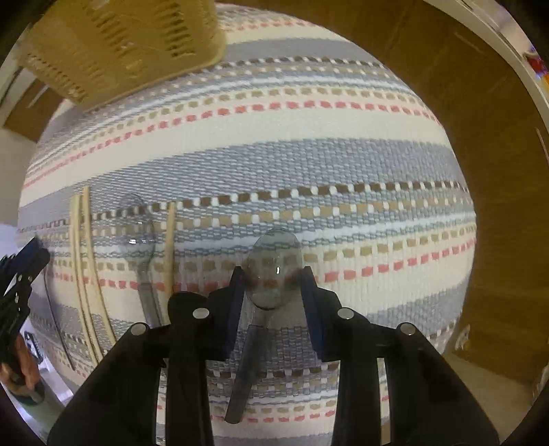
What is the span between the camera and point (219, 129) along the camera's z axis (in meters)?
0.139

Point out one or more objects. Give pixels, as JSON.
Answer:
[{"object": "chopsticks", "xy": [89, 247]}]

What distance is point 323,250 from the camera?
0.130m

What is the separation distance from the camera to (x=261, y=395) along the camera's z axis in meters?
0.120

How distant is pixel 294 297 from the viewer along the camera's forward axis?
0.419 ft

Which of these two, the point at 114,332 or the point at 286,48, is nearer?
the point at 114,332

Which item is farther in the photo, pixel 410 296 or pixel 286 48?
pixel 286 48

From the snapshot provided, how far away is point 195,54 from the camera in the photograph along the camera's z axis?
127 mm

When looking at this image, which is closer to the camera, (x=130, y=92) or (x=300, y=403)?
(x=300, y=403)

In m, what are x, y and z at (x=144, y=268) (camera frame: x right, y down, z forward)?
(-0.094, 0.033, 0.130)

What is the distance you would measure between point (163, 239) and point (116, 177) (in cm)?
7.4

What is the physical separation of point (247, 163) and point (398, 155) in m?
0.115

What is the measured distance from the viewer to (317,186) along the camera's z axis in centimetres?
13.4

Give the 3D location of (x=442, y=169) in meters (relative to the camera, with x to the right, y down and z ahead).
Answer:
(0.147, -0.047, 0.136)

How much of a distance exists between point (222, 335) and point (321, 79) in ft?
0.613

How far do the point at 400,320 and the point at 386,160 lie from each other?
12.0 centimetres

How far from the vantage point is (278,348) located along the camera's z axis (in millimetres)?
124

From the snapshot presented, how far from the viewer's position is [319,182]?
135mm
